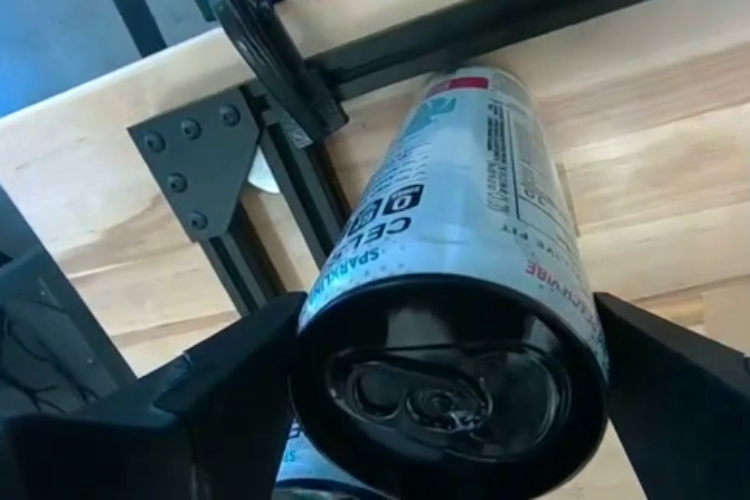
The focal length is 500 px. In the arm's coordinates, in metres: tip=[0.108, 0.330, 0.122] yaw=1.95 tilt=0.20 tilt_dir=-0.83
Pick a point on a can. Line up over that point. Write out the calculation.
Can: at (451, 373)
Going straight down, the gripper lands at: (448, 313)
Offset right in the image ≈ 0.004 m
Offset up in the image ≈ 0.006 m (measured parallel to the ground, though from here the point appears below the landing spot)
Image right, in the arm's axes = (cos(yaw), sin(yaw)) = (cos(1.95), sin(1.95)) = (-0.370, 0.929)
Image up, in the arm's axes = (-sin(yaw), cos(yaw)) = (-0.929, -0.370)
Move = offset right × image right + offset up × image up = 0.004 × (-0.370, 0.929) + 0.006 × (-0.929, -0.370) = (-0.007, 0.001) m
Goal = tip + move = (0.108, 0.330) + (-0.007, 0.001) = (0.101, 0.331) m
Length of the move = √((-0.007)² + 0.001²) = 0.007 m
Already lined up (within 0.02 m)? 0.007 < 0.02, so yes
